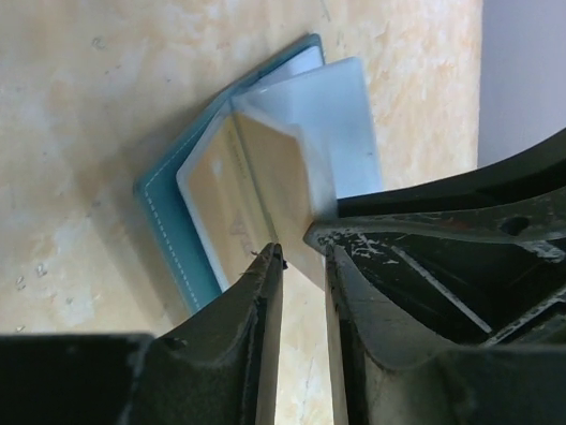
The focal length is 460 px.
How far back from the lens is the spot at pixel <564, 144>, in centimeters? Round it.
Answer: Approximately 16 cm
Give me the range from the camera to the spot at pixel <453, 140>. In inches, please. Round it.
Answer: Approximately 20 in
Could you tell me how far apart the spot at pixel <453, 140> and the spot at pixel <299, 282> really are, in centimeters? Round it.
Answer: Approximately 32 cm
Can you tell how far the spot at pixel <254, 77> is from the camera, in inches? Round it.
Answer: Approximately 9 in
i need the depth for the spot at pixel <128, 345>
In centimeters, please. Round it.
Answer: Approximately 4 cm
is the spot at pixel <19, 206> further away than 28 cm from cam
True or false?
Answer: False
